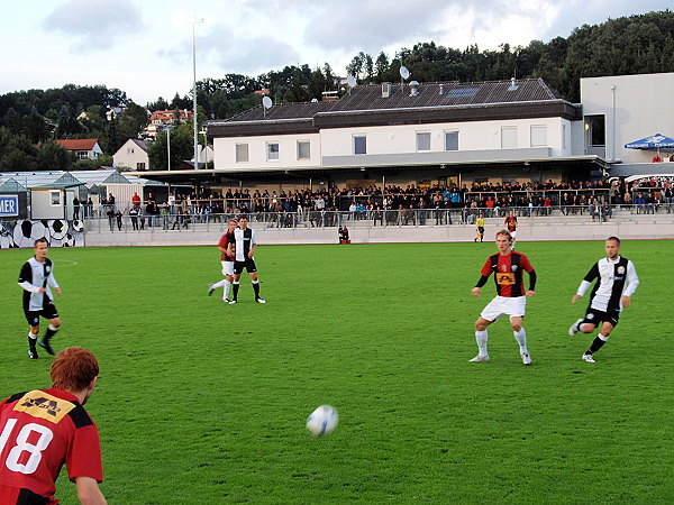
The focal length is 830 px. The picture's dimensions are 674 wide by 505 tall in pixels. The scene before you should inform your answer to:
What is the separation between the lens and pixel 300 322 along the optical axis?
16531mm

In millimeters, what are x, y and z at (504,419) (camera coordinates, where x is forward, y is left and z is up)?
(8805, -1773, -1761)

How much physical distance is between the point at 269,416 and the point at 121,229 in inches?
1726

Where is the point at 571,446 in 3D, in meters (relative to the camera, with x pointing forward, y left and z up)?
(7.79, -2.19, -1.81)

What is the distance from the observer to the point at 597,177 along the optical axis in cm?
5662

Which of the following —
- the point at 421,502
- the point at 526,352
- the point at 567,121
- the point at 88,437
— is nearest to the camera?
the point at 88,437

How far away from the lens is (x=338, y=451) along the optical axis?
7.82 m

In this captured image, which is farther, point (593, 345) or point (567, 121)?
point (567, 121)

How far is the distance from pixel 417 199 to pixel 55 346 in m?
37.2

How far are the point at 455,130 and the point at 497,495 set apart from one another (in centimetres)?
5399

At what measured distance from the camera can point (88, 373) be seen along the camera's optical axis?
13.8 feet

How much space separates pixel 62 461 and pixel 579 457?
4945mm

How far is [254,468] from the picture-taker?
7.34 metres

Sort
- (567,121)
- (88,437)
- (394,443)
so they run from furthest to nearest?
(567,121) → (394,443) → (88,437)

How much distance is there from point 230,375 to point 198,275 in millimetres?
16910

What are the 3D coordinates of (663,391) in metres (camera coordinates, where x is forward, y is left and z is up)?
(10.00, -3.91, -1.66)

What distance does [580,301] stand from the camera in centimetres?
1872

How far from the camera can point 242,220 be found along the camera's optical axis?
19281 millimetres

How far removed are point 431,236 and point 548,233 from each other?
6.36 metres

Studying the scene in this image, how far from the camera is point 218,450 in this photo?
25.9 feet

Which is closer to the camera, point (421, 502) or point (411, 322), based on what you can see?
point (421, 502)

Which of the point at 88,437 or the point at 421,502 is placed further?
the point at 421,502

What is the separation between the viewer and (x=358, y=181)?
59500 mm
